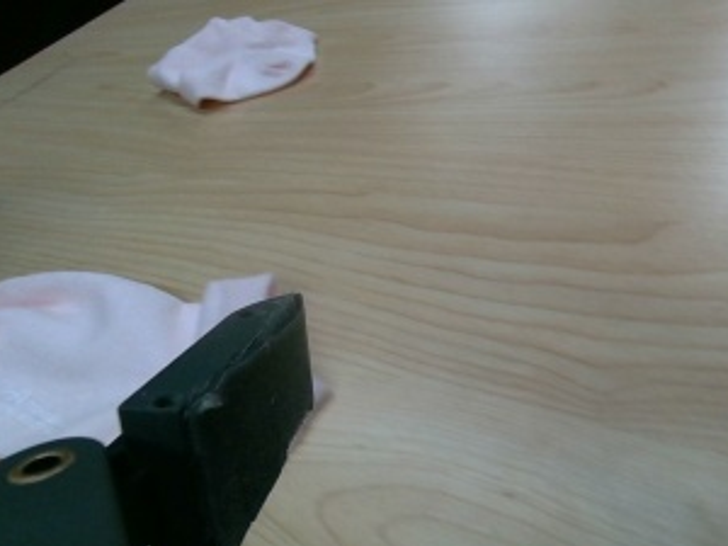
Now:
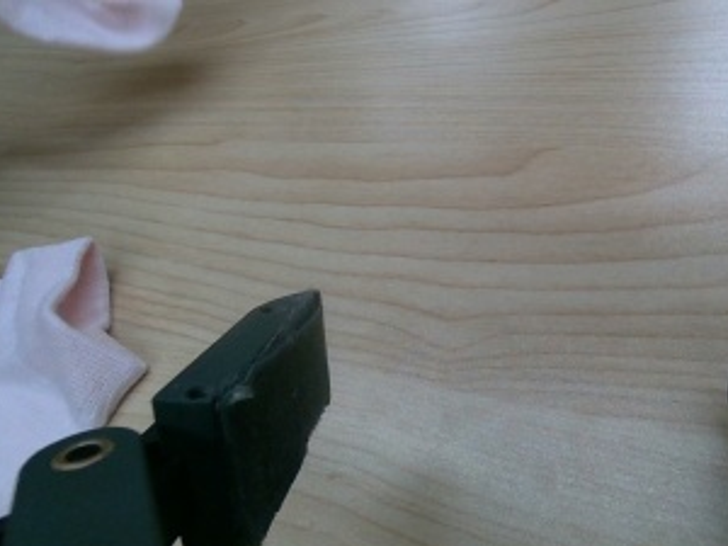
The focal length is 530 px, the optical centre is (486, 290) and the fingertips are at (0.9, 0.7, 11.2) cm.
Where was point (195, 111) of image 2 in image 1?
[339, 164]
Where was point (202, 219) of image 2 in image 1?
[359, 262]
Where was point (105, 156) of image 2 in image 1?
[262, 199]
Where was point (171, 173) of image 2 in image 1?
[324, 219]
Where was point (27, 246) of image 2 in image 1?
[219, 277]
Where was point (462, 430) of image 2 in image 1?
[617, 463]
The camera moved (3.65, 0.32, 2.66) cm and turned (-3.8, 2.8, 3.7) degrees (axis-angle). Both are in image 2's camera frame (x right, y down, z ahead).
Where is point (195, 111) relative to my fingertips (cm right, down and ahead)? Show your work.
Same point in image 1: (339, 164)
Lens distortion: small
With the camera's turn undone = (339, 164) rotated by (3.8, -2.8, -3.7) degrees = (298, 135)
Parallax in x = 298 - 195 = 103 px
Pixels from centre = 298 - 486 = -188 px
Depth = (focal length * move right - pixels from centre * move ahead) / parallax = (530 * 3.65 - (-188) * 2.66) / 103 = (1934.5 - (-500.08)) / 103 = 2434.58 / 103 = 23.6 cm
Right of the camera ≈ -13.1 cm
Down from the camera ≈ -8.1 cm
Offset = (right, down, depth) - fingertips = (-13.1, -8.1, 23.6) - (0.9, 0.7, 11.2) = (-14.0, -8.8, 12.4) cm
If I closed now, would that point be between the fingertips? no
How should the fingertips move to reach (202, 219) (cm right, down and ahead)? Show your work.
Same point in image 1: (359, 262)
Lens distortion: small
With the camera's turn undone = (359, 262) rotated by (3.8, -2.8, -3.7) degrees = (328, 235)
Parallax in x = 328 - 202 = 126 px
Pixels from centre = 328 - 486 = -158 px
Depth = (focal length * move right - pixels from centre * move ahead) / parallax = (530 * 3.65 - (-158) * 2.66) / 126 = (1934.5 - (-420.28)) / 126 = 2354.78 / 126 = 18.7 cm
Right of the camera = (x - centre x) * depth / focal length = (202 - 486) * 18.7 / 530 = -10.0 cm
Down from the camera = (y - centre y) * depth / focal length = (219 - 290) * 18.7 / 530 = -2.5 cm
Offset = (right, down, depth) - fingertips = (-10.0, -2.5, 18.7) - (0.9, 0.7, 11.2) = (-10.9, -3.2, 7.5) cm
If I closed now, would that point be between the fingertips? no
